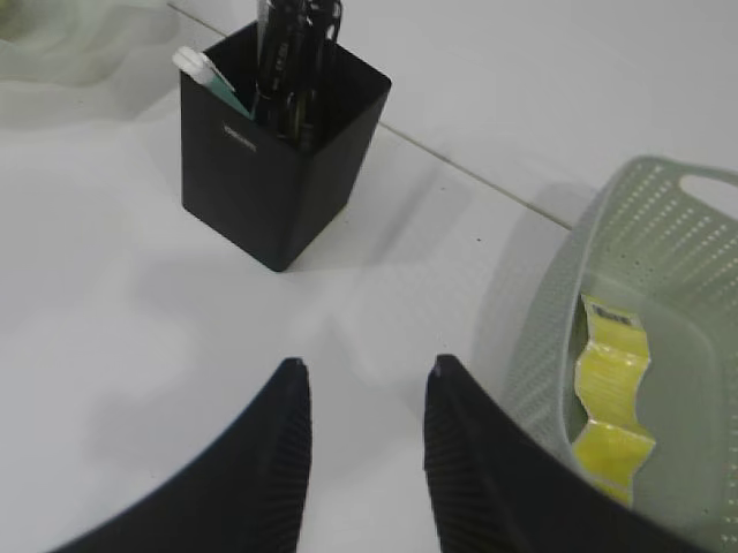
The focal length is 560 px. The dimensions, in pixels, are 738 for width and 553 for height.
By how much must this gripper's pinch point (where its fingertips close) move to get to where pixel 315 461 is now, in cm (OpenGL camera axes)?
(-2.5, -7.4, -15.1)

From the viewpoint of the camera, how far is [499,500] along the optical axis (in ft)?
0.23

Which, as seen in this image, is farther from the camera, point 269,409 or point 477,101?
point 477,101

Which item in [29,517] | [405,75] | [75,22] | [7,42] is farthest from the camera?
[405,75]

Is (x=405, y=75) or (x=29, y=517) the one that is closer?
(x=29, y=517)

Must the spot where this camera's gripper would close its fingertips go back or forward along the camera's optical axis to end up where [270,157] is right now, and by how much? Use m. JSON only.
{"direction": "forward", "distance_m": 0.133}

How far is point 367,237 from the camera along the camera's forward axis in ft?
1.16

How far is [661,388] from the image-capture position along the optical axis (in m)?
0.34

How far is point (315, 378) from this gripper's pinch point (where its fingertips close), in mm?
180

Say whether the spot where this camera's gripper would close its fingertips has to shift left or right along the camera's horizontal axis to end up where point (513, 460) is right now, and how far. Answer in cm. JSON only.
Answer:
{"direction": "right", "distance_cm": 2.1}

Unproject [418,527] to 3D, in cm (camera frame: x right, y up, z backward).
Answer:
(2.2, -12.8, -26.7)

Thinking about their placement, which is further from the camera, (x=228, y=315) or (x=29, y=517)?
(x=228, y=315)

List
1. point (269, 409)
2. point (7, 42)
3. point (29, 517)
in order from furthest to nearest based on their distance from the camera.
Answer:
point (7, 42) > point (29, 517) > point (269, 409)

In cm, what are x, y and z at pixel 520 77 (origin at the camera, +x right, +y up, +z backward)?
(12.8, 15.2, -48.7)

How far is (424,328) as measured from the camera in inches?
12.87

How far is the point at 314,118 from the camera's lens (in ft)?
0.97

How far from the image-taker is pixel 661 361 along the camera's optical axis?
0.36 metres

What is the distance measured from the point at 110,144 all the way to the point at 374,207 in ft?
0.54

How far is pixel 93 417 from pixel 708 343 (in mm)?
360

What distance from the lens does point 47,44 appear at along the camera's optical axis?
374mm

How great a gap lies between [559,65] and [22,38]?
422 millimetres

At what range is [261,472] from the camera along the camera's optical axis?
76 millimetres

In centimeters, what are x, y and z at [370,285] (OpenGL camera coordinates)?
(0.0, -1.8, -33.4)

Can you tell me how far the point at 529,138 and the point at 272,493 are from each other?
409mm

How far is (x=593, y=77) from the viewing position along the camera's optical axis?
51.2cm

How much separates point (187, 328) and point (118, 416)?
52 millimetres

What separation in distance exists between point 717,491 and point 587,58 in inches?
14.96
